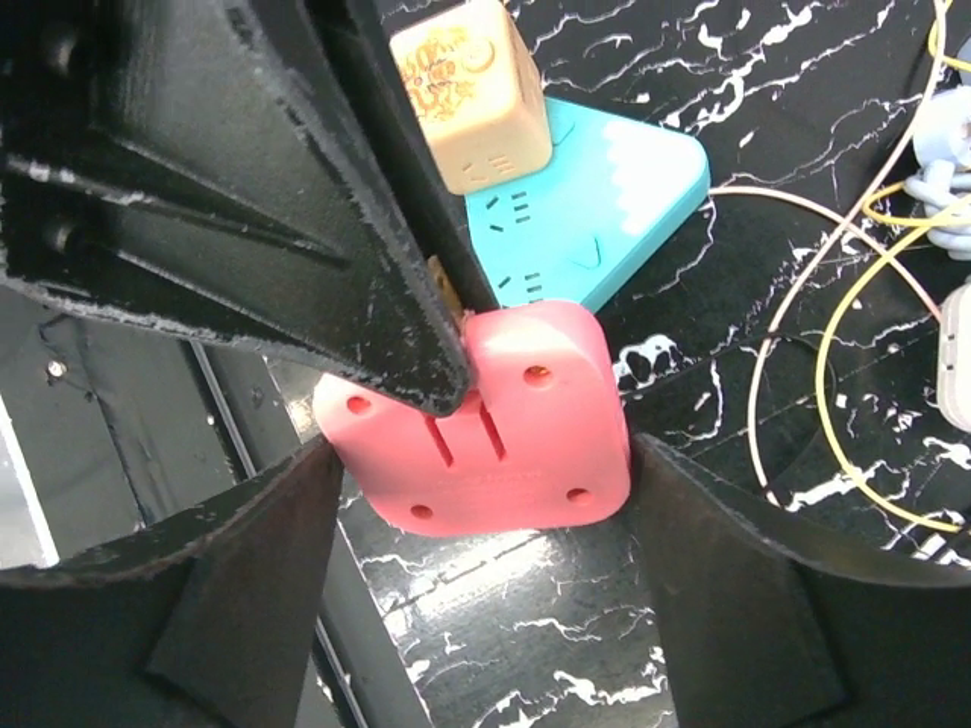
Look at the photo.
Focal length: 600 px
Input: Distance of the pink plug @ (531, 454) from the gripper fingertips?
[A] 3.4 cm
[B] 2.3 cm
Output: [B] 2.3 cm
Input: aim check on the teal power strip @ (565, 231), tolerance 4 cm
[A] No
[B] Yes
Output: [A] No
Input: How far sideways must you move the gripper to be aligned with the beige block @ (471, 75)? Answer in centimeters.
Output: left 0.6 cm
